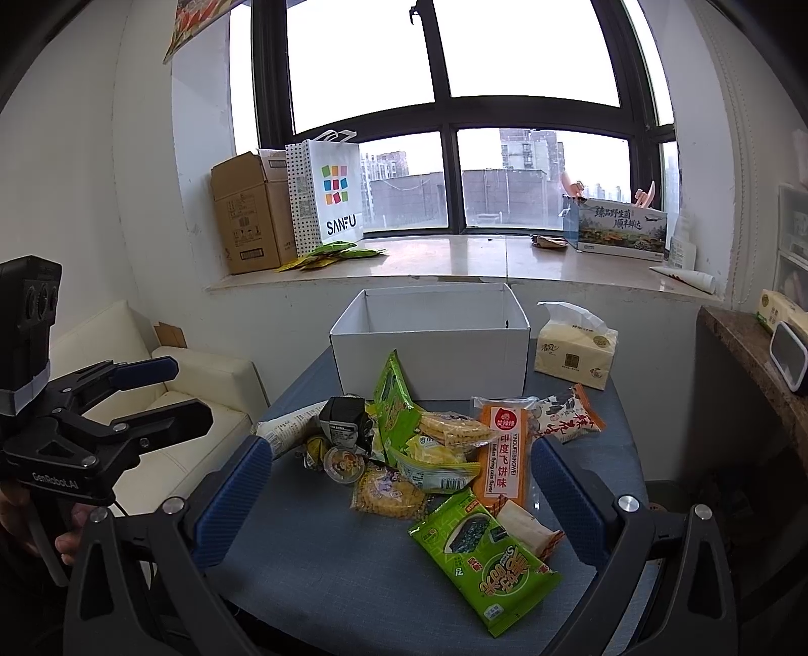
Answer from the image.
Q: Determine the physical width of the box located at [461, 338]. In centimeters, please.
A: ~28.1 centimeters
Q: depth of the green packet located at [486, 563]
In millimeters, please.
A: ~221 millimeters
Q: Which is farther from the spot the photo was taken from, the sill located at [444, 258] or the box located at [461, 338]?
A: the sill
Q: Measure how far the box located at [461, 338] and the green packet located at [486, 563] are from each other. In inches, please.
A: ~11.1 inches
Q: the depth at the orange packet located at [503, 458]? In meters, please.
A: ~0.310 meters
